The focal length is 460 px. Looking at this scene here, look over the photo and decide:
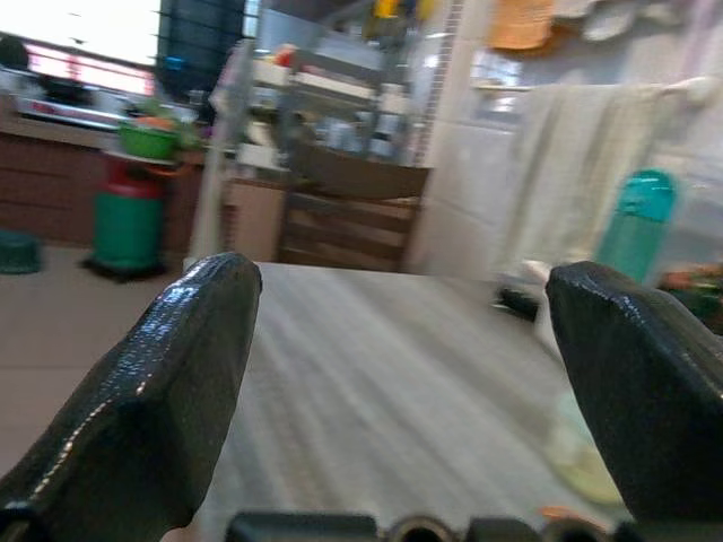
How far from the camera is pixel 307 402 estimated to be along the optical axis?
0.34 m

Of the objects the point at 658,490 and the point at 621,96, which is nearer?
the point at 658,490

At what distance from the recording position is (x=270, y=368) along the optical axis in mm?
368

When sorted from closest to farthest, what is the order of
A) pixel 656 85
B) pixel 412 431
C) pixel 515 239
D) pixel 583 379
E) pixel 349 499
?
pixel 583 379 < pixel 349 499 < pixel 412 431 < pixel 656 85 < pixel 515 239

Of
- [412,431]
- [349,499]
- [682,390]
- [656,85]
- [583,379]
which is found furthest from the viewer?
[656,85]

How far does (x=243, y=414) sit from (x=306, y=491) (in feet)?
0.25

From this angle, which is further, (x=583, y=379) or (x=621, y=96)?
(x=621, y=96)

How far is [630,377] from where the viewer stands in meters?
0.07

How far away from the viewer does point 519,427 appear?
36.3cm

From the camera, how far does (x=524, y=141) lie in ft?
3.21

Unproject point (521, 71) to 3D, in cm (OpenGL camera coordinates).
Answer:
(39.4, 48.0, -112.4)

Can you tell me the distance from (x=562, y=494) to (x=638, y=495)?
265 mm

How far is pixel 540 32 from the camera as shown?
101.9 centimetres

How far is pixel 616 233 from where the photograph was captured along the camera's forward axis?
0.60 metres

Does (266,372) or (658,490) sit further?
(266,372)

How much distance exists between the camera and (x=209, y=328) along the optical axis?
72 millimetres

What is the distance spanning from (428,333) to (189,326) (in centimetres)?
45.0

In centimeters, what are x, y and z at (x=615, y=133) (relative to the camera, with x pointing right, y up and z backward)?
(43.9, 22.9, -78.6)

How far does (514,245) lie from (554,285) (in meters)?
0.95

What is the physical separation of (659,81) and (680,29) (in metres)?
0.09

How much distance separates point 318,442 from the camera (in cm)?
29.8

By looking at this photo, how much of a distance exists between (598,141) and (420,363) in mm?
619

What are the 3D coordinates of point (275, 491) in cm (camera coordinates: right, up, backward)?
(-4.8, -12.5, -25.3)
